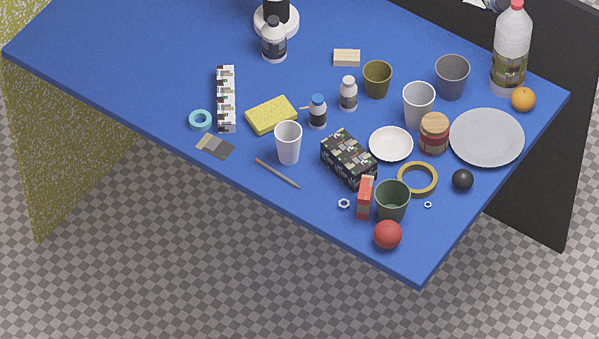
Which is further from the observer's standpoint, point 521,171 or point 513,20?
point 521,171

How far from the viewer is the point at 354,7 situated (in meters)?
4.677

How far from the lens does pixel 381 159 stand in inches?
171.24

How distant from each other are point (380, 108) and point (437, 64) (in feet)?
0.588

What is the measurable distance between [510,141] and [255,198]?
25.27 inches

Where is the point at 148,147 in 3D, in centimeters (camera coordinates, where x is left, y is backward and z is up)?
(46.3, -550.5, 6.6)

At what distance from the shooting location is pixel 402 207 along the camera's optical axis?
419.3 centimetres

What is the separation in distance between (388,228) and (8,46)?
3.739ft

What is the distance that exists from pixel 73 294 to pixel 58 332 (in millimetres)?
133

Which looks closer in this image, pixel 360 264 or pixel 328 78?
pixel 328 78

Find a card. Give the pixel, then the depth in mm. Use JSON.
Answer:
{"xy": [215, 146], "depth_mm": 4404}

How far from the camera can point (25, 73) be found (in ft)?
15.607

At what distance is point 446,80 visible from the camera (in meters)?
4.407

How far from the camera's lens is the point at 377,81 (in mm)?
4510

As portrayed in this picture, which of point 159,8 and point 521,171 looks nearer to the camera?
point 159,8

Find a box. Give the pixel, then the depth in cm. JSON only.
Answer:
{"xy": [347, 159], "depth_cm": 428.7}

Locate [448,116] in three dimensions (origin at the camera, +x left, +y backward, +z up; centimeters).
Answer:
(-37.1, -445.7, 13.3)

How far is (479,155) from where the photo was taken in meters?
4.378

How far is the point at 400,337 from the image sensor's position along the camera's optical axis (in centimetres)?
509.2
